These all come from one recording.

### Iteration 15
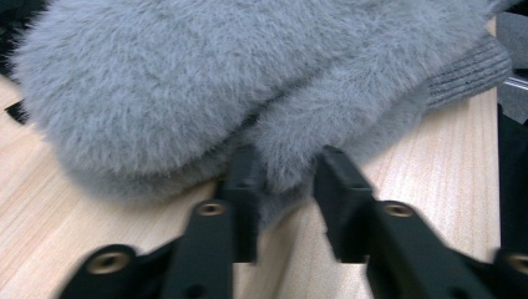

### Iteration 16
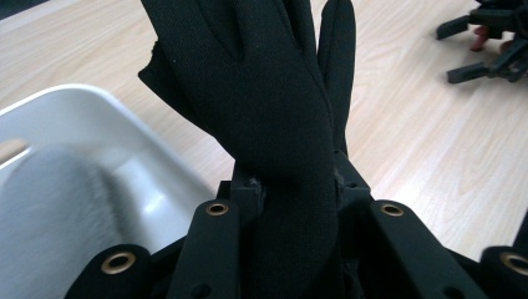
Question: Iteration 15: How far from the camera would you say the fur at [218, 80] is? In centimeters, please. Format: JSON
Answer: {"result_cm": 10.4}

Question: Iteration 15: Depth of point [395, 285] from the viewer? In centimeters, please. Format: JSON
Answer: {"result_cm": 6.2}

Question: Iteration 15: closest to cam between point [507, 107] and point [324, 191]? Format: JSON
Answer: {"result": "point [324, 191]"}

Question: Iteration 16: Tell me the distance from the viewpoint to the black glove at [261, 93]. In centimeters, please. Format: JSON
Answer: {"result_cm": 8.3}

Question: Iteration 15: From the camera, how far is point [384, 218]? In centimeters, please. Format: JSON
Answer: {"result_cm": 6.6}

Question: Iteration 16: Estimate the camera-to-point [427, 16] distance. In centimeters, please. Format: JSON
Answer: {"result_cm": 43.6}

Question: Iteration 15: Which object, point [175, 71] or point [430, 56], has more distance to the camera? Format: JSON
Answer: {"result": "point [430, 56]"}

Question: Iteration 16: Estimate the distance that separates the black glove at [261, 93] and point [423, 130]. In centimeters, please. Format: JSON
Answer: {"result_cm": 32.7}

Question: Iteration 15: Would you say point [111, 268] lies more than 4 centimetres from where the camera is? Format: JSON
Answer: {"result": true}

